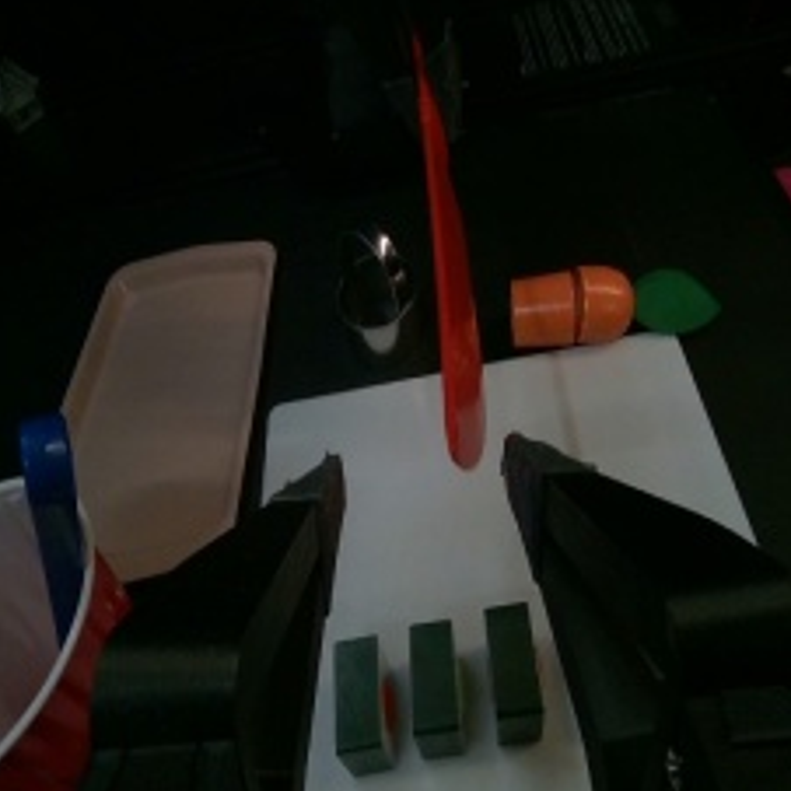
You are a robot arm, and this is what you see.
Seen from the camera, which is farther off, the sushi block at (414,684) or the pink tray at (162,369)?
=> pink tray
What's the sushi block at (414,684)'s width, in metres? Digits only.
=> 0.019
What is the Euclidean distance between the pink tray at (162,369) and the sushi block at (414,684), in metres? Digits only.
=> 0.268
